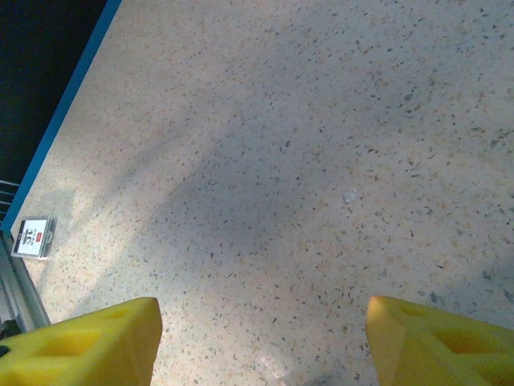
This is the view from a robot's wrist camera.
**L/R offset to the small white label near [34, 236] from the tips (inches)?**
left by 11.8

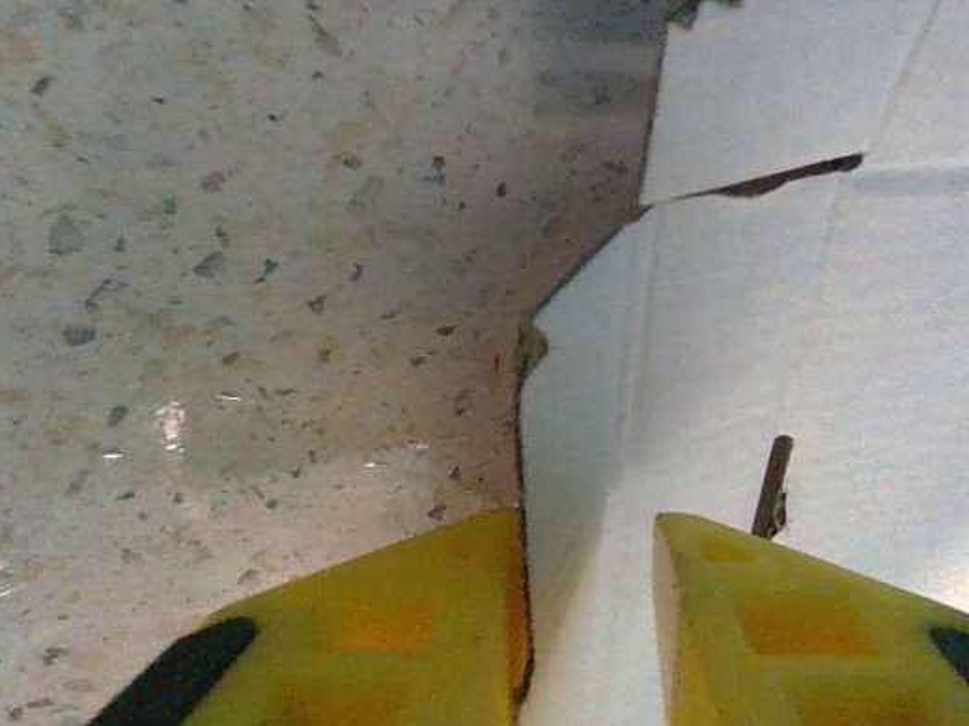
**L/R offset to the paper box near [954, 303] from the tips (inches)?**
right by 2.5

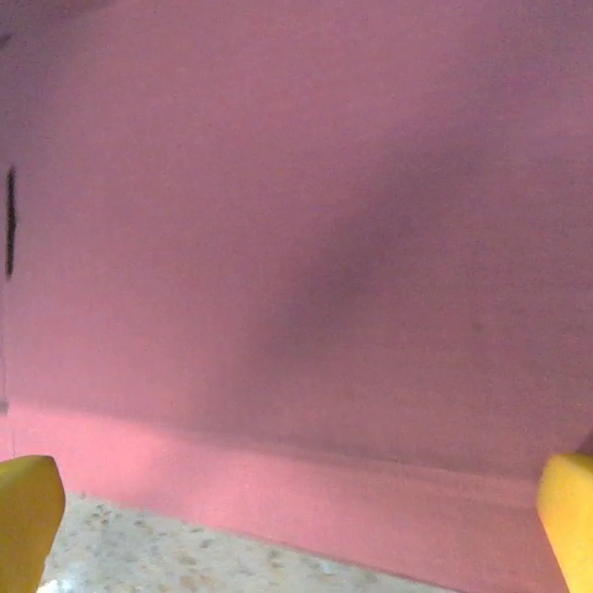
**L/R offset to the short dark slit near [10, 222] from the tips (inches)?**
left by 4.2

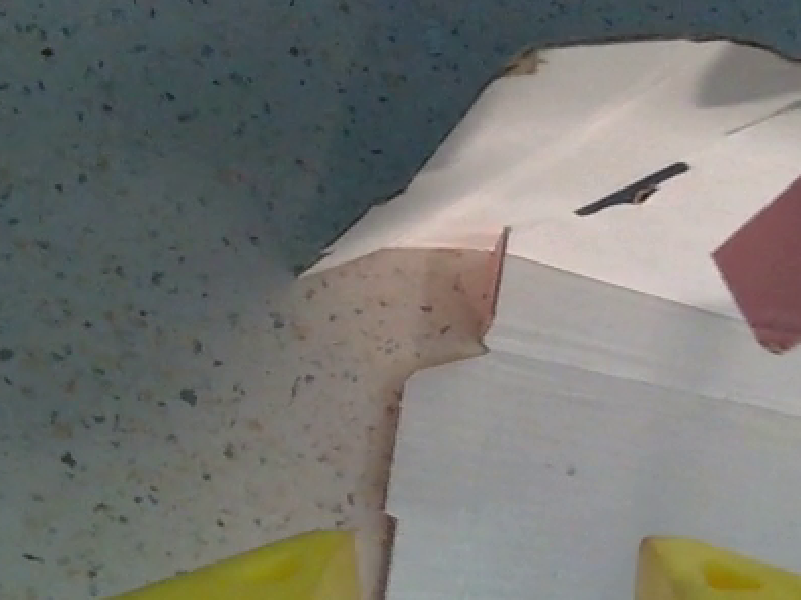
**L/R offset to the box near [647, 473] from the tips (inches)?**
right by 1.8

